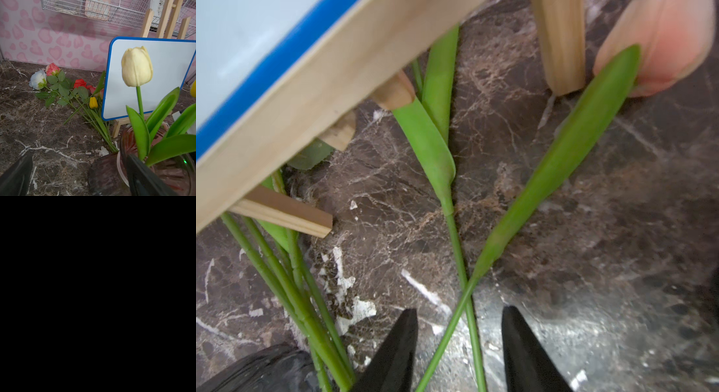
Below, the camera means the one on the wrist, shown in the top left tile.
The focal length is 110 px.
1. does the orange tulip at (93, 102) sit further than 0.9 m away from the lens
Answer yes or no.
no
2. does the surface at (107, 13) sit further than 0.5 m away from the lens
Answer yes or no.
no
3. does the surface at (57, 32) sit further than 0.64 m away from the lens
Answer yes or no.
no
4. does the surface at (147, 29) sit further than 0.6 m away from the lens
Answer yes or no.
no
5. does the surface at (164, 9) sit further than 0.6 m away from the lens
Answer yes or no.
no
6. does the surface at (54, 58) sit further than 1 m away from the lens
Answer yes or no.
no
